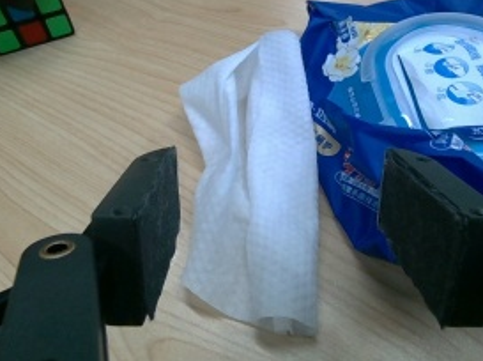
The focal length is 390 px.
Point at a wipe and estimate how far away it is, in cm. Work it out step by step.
Pixel: (255, 186)
Edges: (198, 184), (317, 182)
Size in the image = sqrt((317 - 198)**2 + (184 - 182)**2) = 119 px
Real size ~ 5.0 cm
Distance from the camera = focal length * real size / size in the image = 390 * 5.0 / 119 = 16.4 cm
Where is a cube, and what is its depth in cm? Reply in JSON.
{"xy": [29, 32], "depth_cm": 27.4}
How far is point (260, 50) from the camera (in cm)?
20.0
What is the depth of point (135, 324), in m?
0.072
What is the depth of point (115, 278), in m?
0.070
